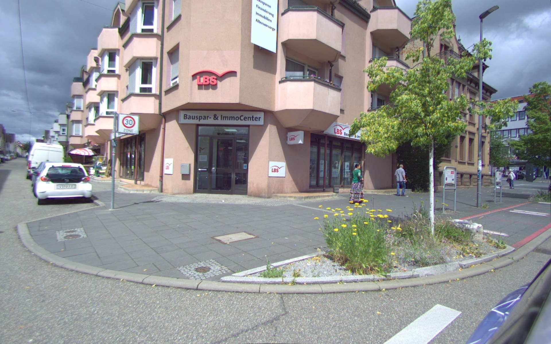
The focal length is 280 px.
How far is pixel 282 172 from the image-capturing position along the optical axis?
494 inches

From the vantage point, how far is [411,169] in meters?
18.8

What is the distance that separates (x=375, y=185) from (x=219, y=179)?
9.57 meters

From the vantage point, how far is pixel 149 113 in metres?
13.4

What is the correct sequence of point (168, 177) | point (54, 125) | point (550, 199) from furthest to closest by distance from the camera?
point (54, 125) > point (550, 199) > point (168, 177)

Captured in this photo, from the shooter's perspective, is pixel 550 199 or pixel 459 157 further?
pixel 459 157

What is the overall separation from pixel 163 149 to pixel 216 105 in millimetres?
3651

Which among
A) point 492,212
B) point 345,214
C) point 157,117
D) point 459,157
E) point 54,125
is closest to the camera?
point 345,214

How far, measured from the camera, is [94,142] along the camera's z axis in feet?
80.3

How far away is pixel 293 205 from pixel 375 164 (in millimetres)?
9582

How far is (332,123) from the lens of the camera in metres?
13.9

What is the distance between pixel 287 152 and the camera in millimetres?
12758

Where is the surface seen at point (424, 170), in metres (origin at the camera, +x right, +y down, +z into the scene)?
(9.89, 0.10, 18.40)

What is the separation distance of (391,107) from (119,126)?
7.74 metres

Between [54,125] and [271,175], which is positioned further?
[54,125]

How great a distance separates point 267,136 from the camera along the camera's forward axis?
39.4 ft

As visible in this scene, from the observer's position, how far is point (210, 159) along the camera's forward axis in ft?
49.0

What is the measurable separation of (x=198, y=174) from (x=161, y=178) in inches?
70.8

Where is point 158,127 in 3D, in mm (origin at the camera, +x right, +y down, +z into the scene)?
(-5575, -1951, 14016)

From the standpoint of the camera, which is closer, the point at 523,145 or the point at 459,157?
the point at 523,145

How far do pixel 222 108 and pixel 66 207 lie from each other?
6.58 m

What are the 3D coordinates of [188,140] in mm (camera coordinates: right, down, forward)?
(-3583, -1172, 12295)

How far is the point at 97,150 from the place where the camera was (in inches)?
1085
